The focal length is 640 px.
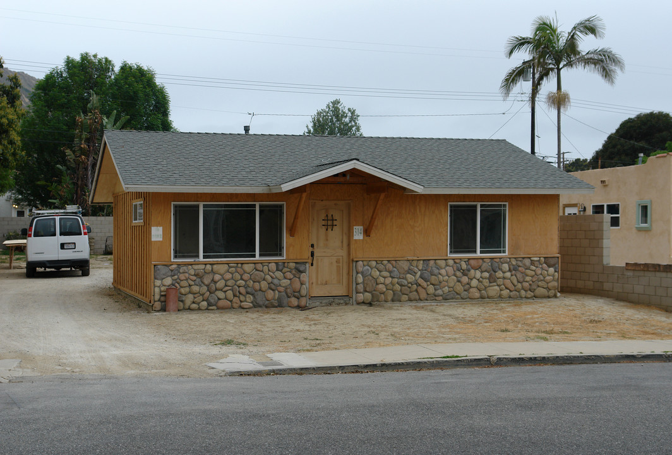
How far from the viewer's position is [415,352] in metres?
9.65

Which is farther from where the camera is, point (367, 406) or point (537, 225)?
point (537, 225)

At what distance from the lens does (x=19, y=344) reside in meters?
10.3

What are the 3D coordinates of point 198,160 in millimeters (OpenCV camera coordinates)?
(-3292, -1612, 15227)

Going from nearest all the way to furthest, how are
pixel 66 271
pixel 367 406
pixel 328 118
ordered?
pixel 367 406 → pixel 66 271 → pixel 328 118

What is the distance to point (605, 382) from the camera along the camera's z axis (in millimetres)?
7824

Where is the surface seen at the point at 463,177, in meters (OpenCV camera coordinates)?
(3.16, -1.23, 15.80)

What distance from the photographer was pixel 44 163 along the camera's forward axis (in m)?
44.7

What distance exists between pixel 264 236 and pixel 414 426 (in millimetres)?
9303

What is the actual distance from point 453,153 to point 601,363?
9824 millimetres

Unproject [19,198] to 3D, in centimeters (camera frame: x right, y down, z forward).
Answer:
(-2503, -232, 5022)

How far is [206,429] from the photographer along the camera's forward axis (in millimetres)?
5562

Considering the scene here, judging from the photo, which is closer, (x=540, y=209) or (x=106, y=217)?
(x=540, y=209)

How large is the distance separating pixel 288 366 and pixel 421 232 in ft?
25.0

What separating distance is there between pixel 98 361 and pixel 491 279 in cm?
1006

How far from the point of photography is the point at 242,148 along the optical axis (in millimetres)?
16812

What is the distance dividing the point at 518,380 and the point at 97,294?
41.6 ft

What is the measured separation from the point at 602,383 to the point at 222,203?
904 cm

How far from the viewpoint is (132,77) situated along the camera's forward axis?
147 ft

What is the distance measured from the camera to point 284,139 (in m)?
18.4

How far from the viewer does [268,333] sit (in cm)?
1166

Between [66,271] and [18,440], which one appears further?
[66,271]

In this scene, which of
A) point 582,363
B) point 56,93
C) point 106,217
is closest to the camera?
point 582,363
